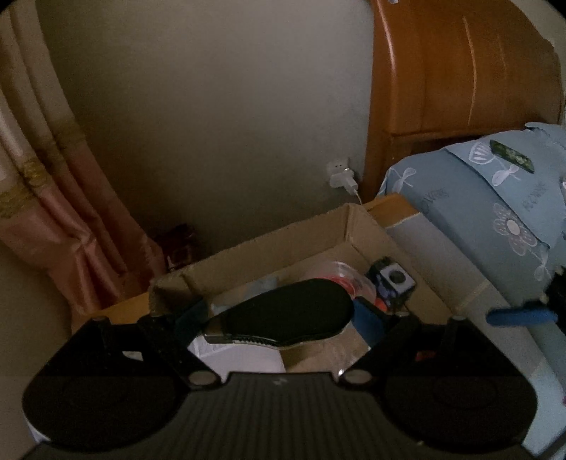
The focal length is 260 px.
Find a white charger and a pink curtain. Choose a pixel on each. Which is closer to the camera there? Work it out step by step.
White charger: at (341, 175), depth ~ 86.8 cm
Pink curtain: at (71, 212), depth ~ 32.8 cm
Compare the depths: 32.8 < 86.8
Answer: pink curtain
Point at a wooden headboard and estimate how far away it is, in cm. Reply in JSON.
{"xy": [460, 71], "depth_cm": 52.8}
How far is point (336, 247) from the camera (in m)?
0.339
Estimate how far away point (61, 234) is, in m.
0.332
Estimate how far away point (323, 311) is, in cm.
13.6
